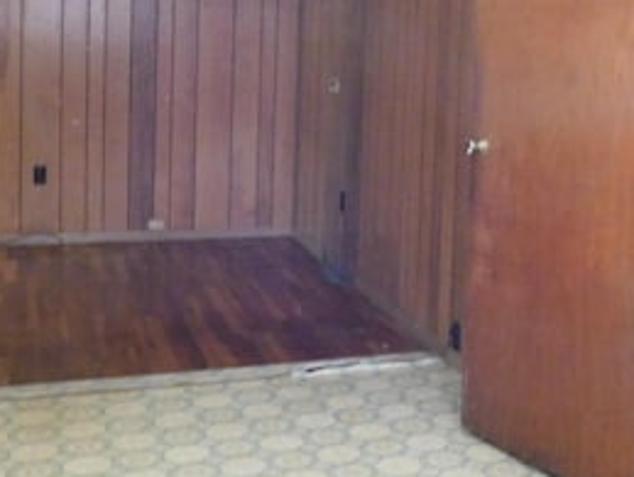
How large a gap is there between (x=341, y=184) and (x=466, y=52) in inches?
71.2

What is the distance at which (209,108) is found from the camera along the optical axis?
257 inches

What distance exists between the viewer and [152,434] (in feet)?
11.2

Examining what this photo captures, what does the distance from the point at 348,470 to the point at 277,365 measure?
100cm

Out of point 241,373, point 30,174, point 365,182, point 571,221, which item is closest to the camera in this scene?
point 571,221

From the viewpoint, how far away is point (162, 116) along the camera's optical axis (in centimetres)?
649

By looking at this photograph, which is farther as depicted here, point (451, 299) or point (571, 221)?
point (451, 299)

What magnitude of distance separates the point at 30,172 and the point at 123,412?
3.12 metres

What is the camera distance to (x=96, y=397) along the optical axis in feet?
12.3

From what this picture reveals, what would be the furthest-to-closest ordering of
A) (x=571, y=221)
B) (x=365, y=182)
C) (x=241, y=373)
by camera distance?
(x=365, y=182) > (x=241, y=373) > (x=571, y=221)

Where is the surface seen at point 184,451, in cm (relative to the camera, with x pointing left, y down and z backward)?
(39, 64, -328)

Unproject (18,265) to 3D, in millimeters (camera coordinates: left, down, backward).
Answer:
(1595, 127, -5823)

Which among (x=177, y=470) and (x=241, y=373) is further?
(x=241, y=373)

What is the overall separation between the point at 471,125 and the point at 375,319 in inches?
63.5

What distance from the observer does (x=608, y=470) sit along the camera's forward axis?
9.25 feet

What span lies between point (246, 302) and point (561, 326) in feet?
7.63

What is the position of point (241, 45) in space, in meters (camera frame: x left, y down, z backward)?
(0.48, -1.24, -6.50)

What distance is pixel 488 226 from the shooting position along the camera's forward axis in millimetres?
3279

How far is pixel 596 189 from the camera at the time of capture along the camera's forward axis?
279cm

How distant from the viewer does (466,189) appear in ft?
12.6

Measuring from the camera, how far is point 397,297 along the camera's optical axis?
4.75 meters

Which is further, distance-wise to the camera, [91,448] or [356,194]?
[356,194]

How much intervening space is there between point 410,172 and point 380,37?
31.1 inches
